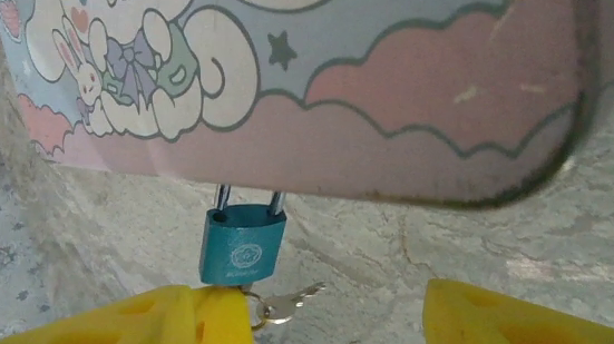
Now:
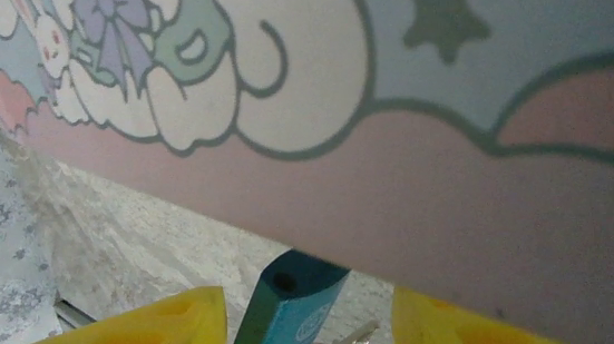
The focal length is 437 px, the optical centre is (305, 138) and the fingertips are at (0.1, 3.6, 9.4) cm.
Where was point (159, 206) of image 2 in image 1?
[157, 234]
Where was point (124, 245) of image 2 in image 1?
[124, 275]
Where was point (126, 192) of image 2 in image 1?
[127, 223]
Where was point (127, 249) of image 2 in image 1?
[127, 279]
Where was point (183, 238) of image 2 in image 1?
[176, 262]
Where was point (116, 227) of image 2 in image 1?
[117, 259]
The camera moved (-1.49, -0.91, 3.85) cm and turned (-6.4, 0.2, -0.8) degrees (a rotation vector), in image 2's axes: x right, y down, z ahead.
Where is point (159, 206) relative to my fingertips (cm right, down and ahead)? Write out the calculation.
Same point in image 1: (157, 234)
Lens distortion: small
Corrected for the turn = (157, 234) rotated by (6.4, -0.2, 0.8) degrees = (157, 182)
Disparity in y = 182 - 206 = -24 px
Pixels from centre = 182 - 138 = 44 px
Depth = (focal length * move down - pixels from centre * move ahead) / disparity = (437 * (-0.91) - 44 * 3.85) / (-24) = (-397.67 - 169.4) / (-24) = -567.07 / (-24) = 23.6 cm
Right of the camera = (x - centre x) * depth / focal length = (159 - 305) * 23.6 / 437 = -7.9 cm
Down from the camera = (y - centre y) * depth / focal length = (206 - 138) * 23.6 / 437 = 3.7 cm
From the fingertips = (right, down, depth) - fingertips = (-7.9, 3.7, 23.6) - (0.1, 3.6, 9.4) = (-8.0, 0.1, 14.2) cm
Between the fingers? no
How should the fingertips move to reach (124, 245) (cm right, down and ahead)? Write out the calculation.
Same point in image 1: (124, 275)
Lens distortion: small
Corrected for the turn = (124, 275) rotated by (6.4, -0.2, 0.8) degrees = (126, 221)
Disparity in y = 221 - 245 = -24 px
Pixels from centre = 221 - 138 = 83 px
Depth = (focal length * move down - pixels from centre * move ahead) / disparity = (437 * (-0.91) - 83 * 3.85) / (-24) = (-397.67 - 319.55) / (-24) = -717.22 / (-24) = 29.9 cm
Right of the camera = (x - centre x) * depth / focal length = (124 - 305) * 29.9 / 437 = -12.4 cm
Down from the camera = (y - centre y) * depth / focal length = (245 - 138) * 29.9 / 437 = 7.3 cm
From the fingertips = (right, down, depth) - fingertips = (-12.4, 7.3, 29.9) - (0.1, 3.6, 9.4) = (-12.5, 3.7, 20.5) cm
Between the fingers? no
